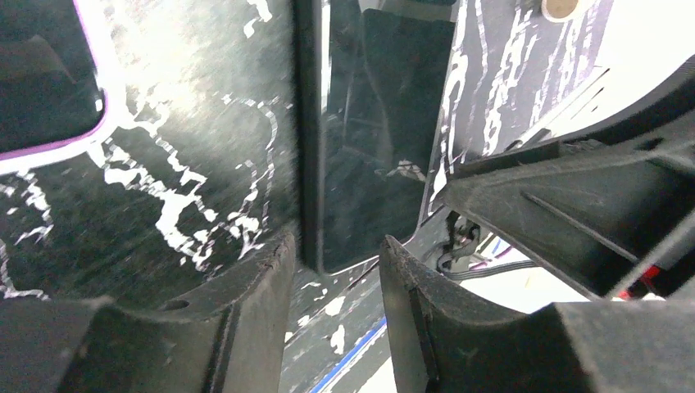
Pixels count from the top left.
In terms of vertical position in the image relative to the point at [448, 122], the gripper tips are further down.
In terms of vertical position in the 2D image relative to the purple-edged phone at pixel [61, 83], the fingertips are further down.
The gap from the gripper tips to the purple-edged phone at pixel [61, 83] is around 4.0 in.
